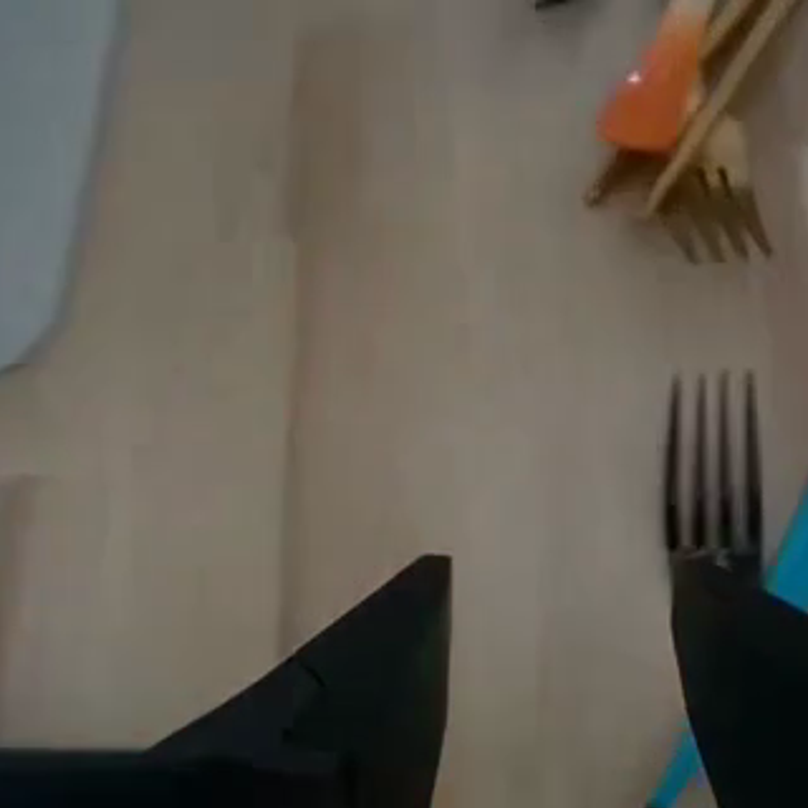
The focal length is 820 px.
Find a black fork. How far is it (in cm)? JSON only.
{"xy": [715, 531], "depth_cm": 19.2}
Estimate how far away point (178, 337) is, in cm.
22.5
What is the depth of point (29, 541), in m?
0.212
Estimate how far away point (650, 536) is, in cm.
19.5
